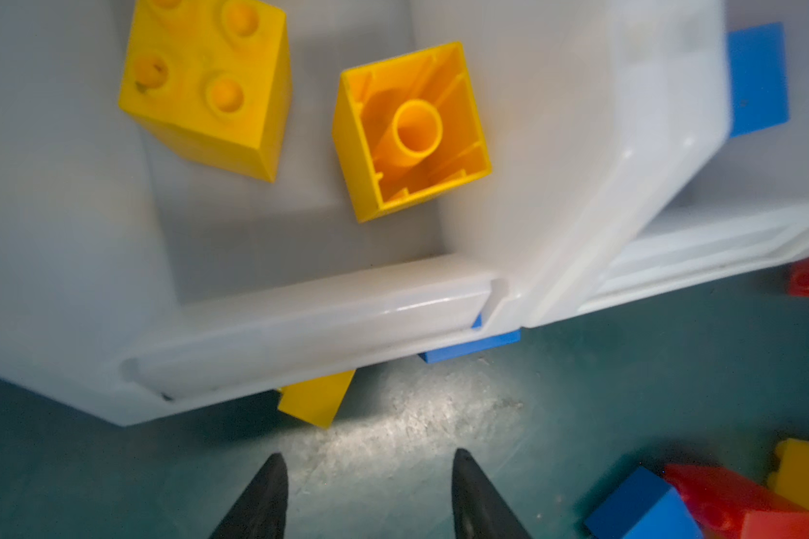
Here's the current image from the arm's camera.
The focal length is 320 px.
**Question:** Poking the blue brick @ column 642, row 512 so it moves away from the image's vertical centre line: right or left side?
**Answer:** left

**Question:** To push the blue brick @ column 642, row 512 away from the yellow brick @ column 407, row 131, which side of the blue brick @ column 642, row 512 does my hand go on, right or left, from the camera's view?
**Answer:** left

